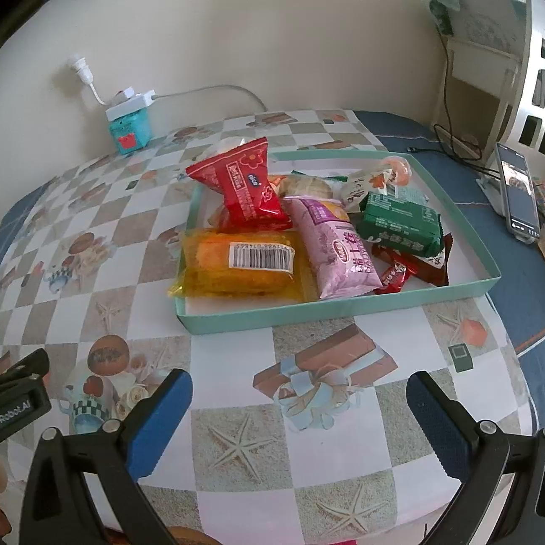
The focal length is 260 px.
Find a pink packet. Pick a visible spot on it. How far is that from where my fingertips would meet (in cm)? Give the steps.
Where the fingertips would meet: pixel (299, 366), depth ~ 12.9 cm
Pink packet: pixel (342, 266), depth ~ 18.4 cm
Ahead = object depth - fingertip depth = 18.4 - 12.9 = 5.5 cm
Right of the fingertips ~ 3.2 cm
Down from the fingertips ~ -5.8 cm
Straight-line distance = sqrt(ahead**2 + right**2 + down**2) = sqrt(5.5**2 + 3.2**2 + (-5.8)**2) = 8.6 cm
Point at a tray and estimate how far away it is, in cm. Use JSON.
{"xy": [473, 269], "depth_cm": 23.3}
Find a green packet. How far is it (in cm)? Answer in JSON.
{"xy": [391, 222], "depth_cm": 19.4}
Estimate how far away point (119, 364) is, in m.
0.179
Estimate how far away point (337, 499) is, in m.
0.128
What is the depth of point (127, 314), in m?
0.206
